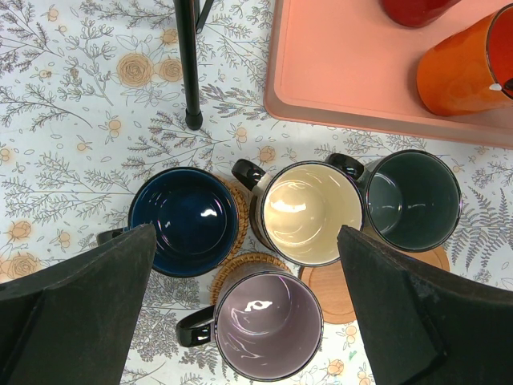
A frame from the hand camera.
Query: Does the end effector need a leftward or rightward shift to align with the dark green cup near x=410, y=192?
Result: right
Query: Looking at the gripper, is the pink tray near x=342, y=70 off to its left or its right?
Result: right
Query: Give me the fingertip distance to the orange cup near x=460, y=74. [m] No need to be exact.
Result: approx. 0.28 meters
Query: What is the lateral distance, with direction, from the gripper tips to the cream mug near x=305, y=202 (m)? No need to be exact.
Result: 0.06 meters to the right
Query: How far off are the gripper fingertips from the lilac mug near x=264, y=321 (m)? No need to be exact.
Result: approx. 0.22 meters
